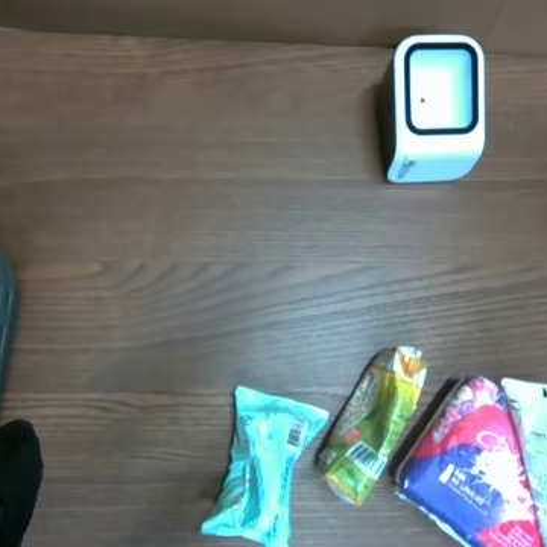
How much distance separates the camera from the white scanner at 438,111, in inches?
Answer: It's roughly 18.4 inches from the lens.
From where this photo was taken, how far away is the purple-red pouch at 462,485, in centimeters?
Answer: Roughly 40.2 centimeters.
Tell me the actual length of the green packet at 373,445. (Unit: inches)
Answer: Probably 5.4 inches.
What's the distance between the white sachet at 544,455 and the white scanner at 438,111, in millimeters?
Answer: Close to 332 millimeters.
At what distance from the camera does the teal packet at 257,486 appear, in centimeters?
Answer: Around 41.3 centimeters.
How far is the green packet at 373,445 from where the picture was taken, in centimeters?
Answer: It's 40.7 centimeters away.
